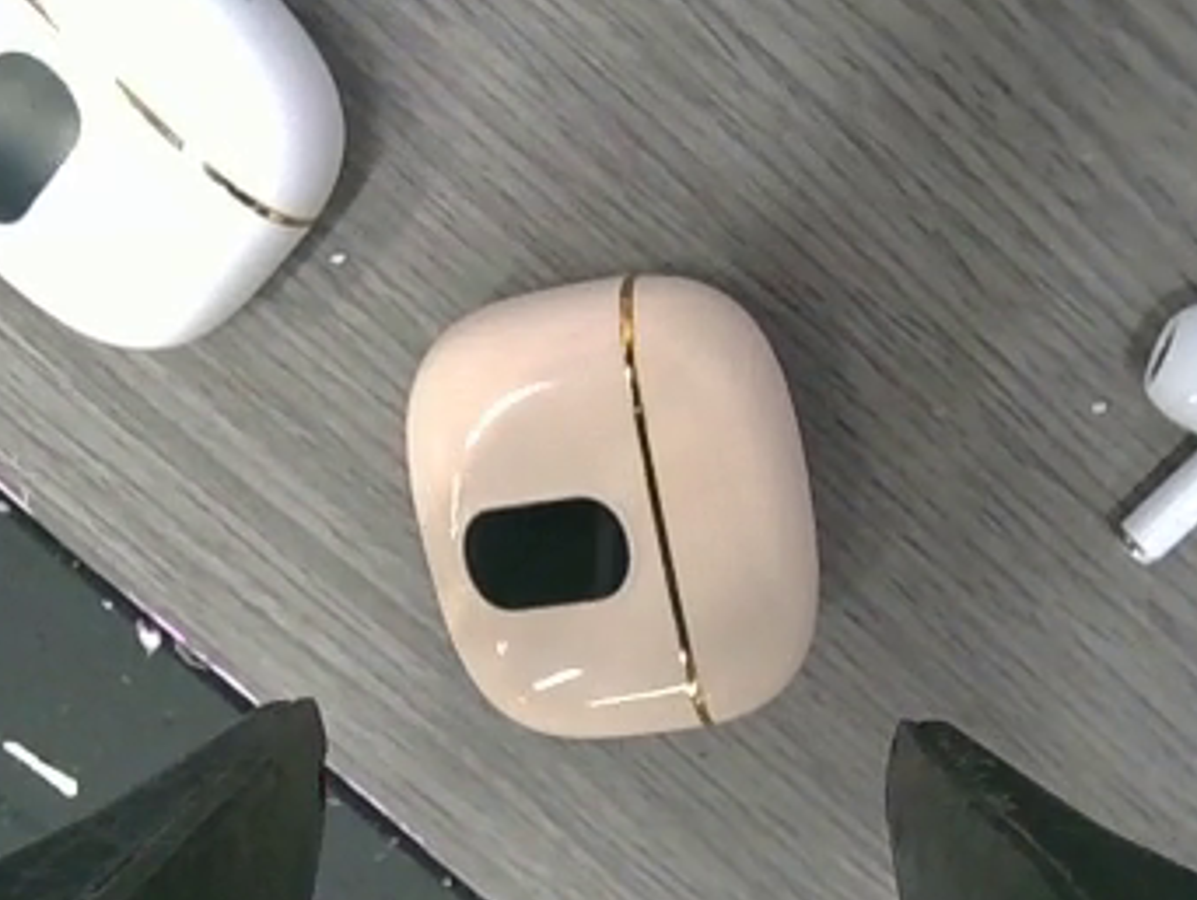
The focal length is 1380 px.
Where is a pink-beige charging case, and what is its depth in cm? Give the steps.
Position in the image: (607, 460)
Edge pixels: (570, 285), (659, 728)
Size in pixels = sqrt((659 - 570)^2 + (728 - 285)^2) = 452 px
Actual size: about 5.1 cm
Depth = focal length * actual size / size in pixels = 1380 * 5.1 / 452 = 15.6 cm
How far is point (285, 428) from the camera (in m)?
0.17
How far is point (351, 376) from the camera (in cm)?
17.2
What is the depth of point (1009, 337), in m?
0.16
